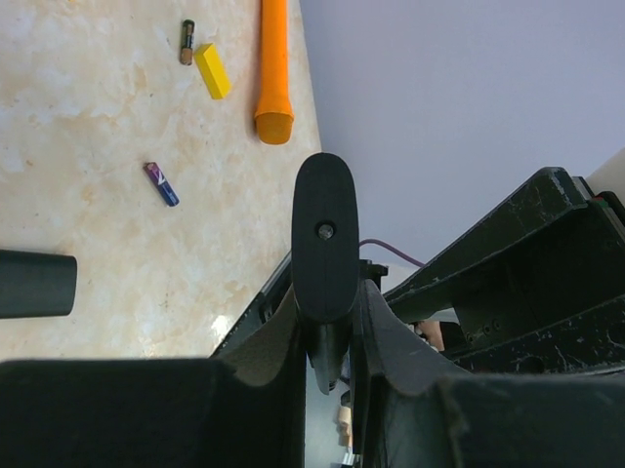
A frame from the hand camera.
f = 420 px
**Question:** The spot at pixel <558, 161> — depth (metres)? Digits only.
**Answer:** 0.721

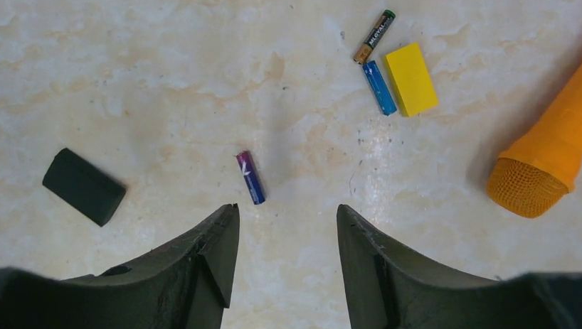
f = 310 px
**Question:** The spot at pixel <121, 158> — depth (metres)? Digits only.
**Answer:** 0.257

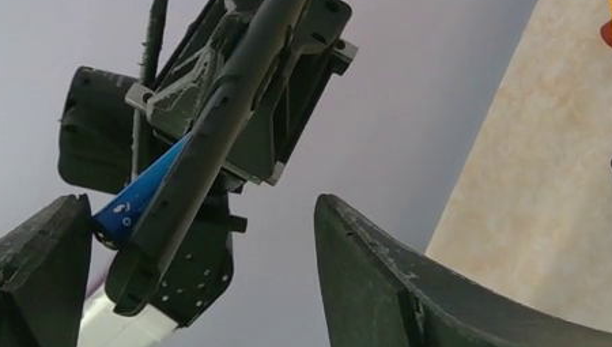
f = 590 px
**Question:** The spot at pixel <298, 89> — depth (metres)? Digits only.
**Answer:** 0.270

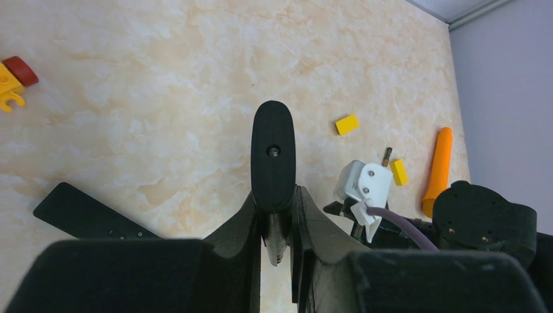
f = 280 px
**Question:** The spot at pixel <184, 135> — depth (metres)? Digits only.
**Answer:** 0.352

